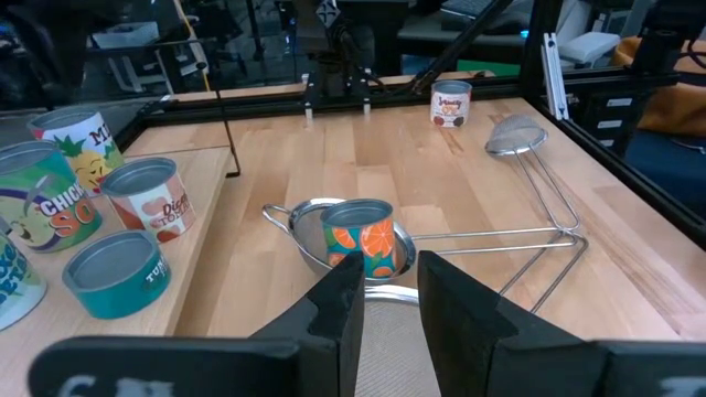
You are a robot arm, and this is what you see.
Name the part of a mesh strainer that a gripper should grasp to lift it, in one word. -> Handle
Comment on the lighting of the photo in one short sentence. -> The work surface is brightly and fairly evenly lit, while the background is darker.
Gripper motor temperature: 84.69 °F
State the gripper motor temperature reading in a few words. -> 84.69 °F
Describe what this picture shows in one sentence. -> A black gripper points toward a wooden work surface holding several metal mesh strainers and a number of colourfully labelled toy-like cans, with dark equipment in the background.
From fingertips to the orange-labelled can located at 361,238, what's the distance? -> It's 7.3 in.
